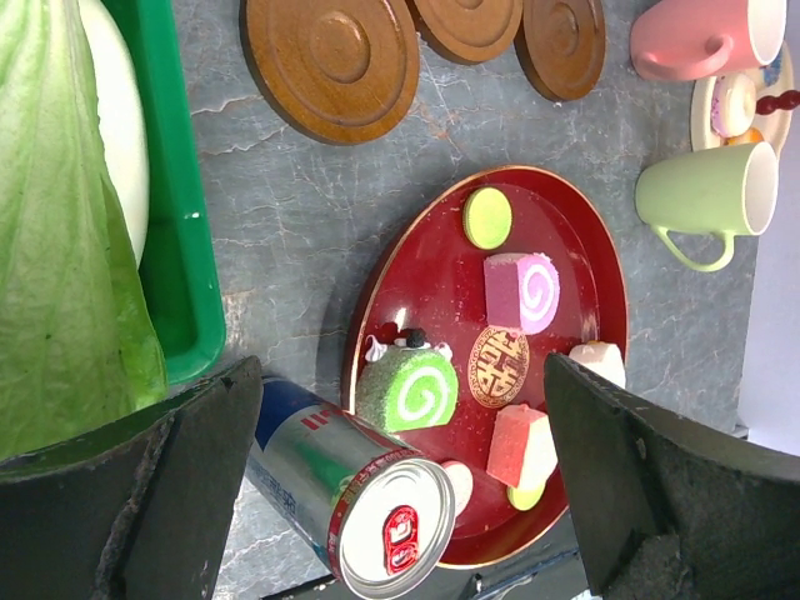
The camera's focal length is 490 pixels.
(1) With 12 o'clock as straight ahead, which is closer to the direction of the green mug for a viewer in front of the camera looking back at it: 3 o'clock or 9 o'clock?
1) 3 o'clock
2) 9 o'clock
Solution: 2
(2) If the camera image were accidentally flipped horizontally once, which side of the gripper would the green mug be on, right or left?
1) left
2) right
Solution: 1
